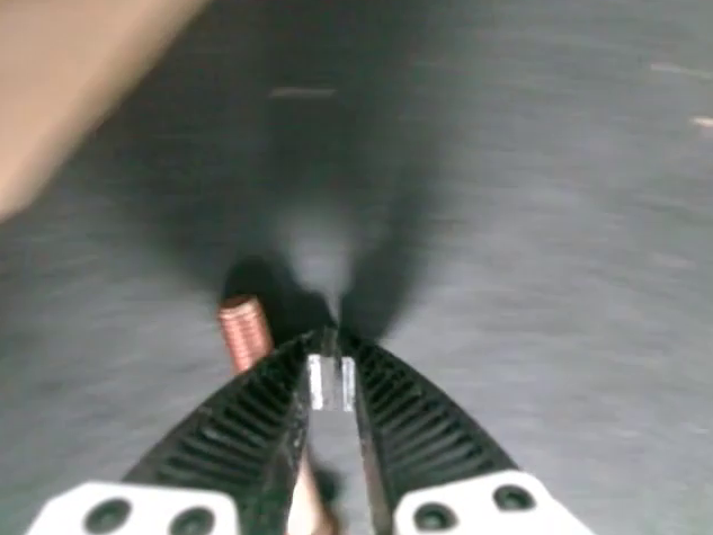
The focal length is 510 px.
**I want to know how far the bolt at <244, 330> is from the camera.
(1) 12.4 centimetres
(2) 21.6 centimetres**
1

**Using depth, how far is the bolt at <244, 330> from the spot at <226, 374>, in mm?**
17 millimetres

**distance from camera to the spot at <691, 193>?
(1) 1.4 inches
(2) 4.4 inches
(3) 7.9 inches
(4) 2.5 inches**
2

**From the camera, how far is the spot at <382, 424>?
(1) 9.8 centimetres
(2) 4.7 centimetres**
1

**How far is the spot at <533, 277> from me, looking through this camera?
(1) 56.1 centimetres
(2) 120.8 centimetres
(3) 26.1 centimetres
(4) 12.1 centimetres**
4

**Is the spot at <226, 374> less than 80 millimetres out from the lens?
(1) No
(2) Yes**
1

